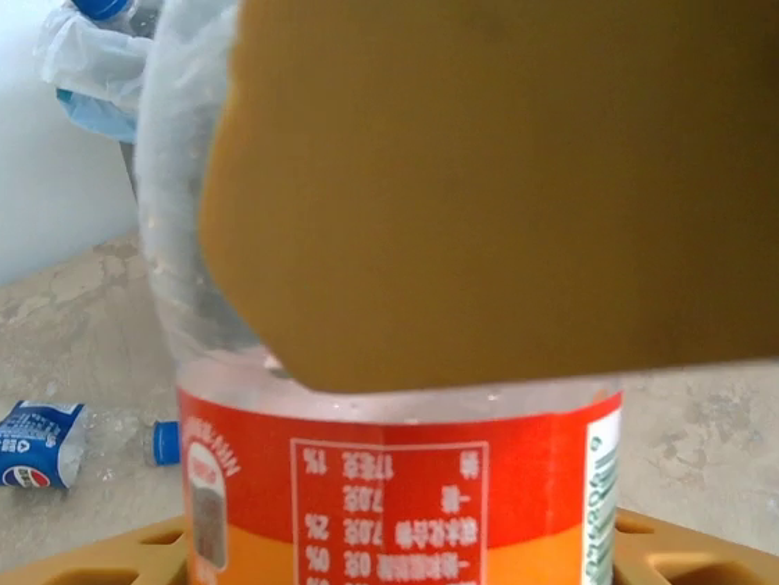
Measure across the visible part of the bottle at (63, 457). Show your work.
Physical size ~ 5.7 cm
Edge pixels: (63, 405), (63, 488)
Size in pixels = 488 - 405 = 83 px
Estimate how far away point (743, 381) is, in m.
0.530
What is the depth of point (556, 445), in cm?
4.8
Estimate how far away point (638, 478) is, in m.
0.426
